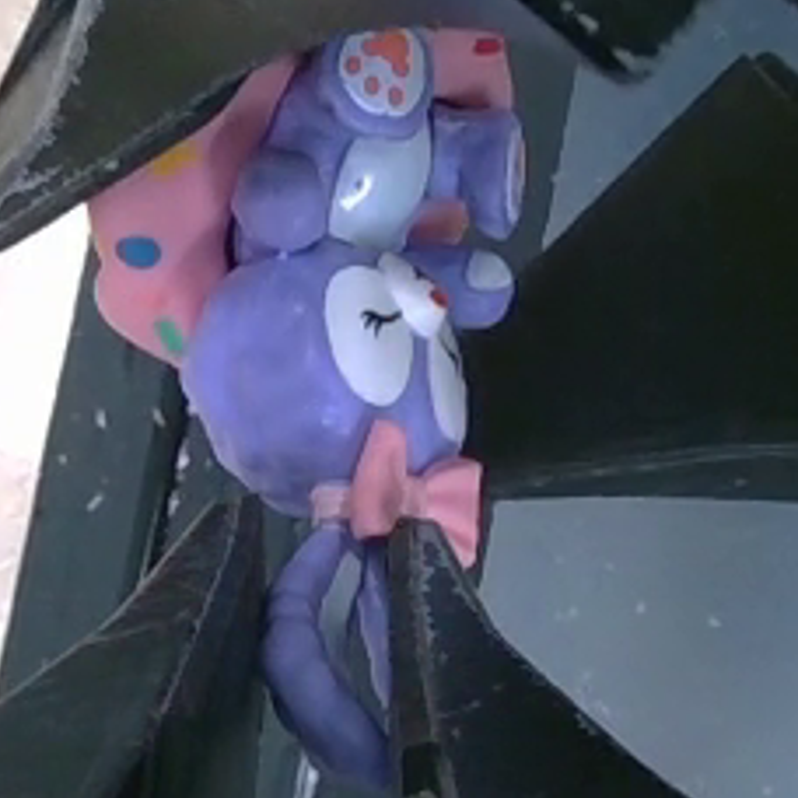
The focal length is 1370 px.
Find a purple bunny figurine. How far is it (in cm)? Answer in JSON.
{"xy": [320, 365], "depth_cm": 14.2}
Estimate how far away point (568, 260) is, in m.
0.180
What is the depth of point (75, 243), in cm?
41.2
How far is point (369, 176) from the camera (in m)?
0.151
